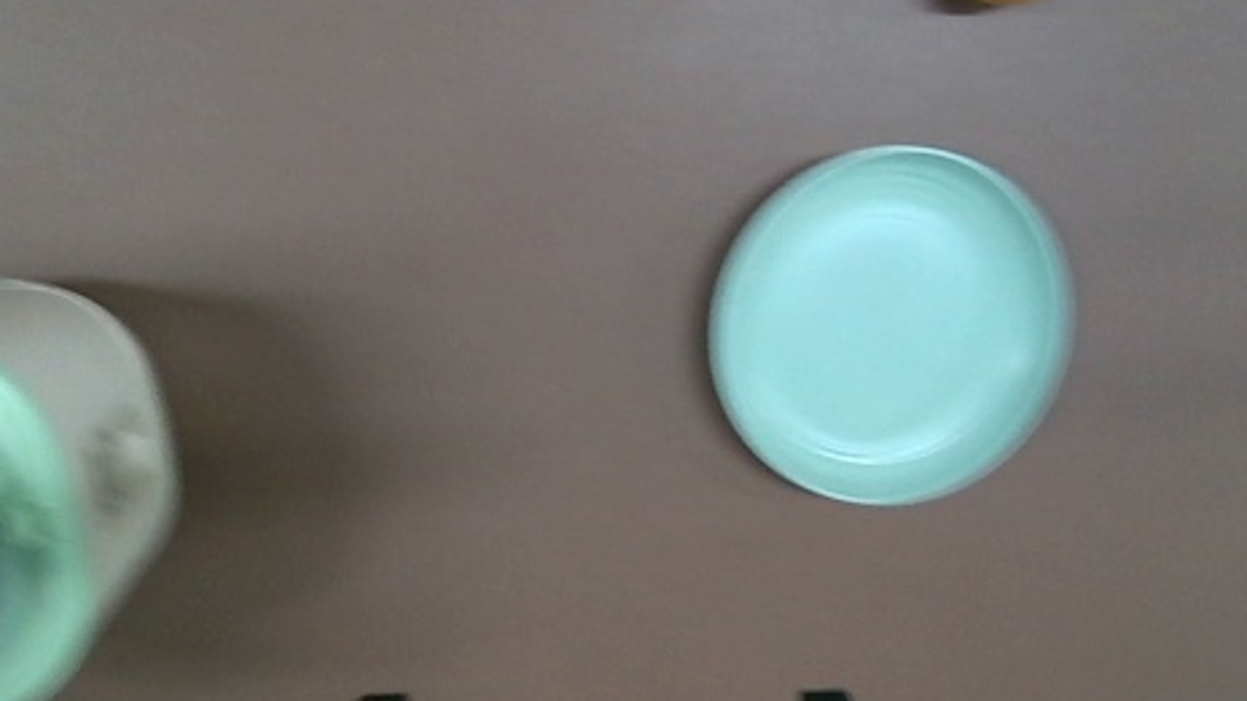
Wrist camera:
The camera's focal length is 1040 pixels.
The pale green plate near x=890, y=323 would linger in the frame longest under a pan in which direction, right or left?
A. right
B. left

A.

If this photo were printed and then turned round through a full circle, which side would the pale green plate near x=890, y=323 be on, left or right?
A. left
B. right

B.

